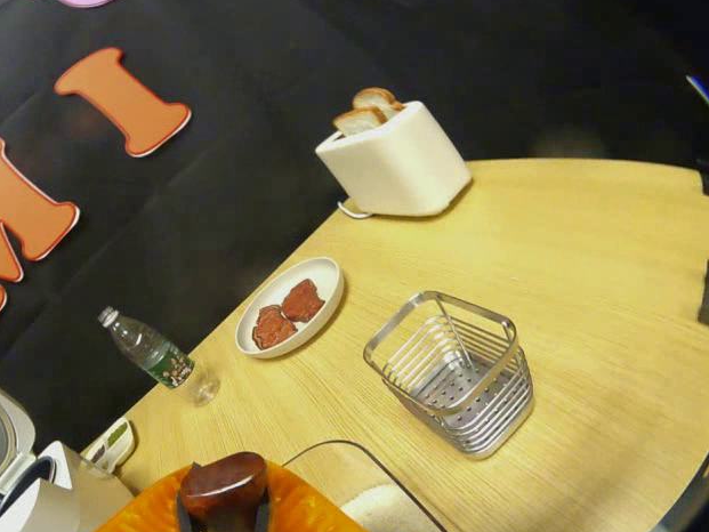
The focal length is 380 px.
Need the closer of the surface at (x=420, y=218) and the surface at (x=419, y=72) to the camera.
Of the surface at (x=420, y=218) and the surface at (x=419, y=72), the one in front from the camera's view is the surface at (x=420, y=218).
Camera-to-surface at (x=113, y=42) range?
Measured from the camera, the surface at (x=113, y=42) is 517mm away.
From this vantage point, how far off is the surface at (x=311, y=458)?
The distance between the lens and the surface at (x=311, y=458) is 300mm.
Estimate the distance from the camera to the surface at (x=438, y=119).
Relative to the camera, the surface at (x=438, y=119) sits at a depth of 833mm.
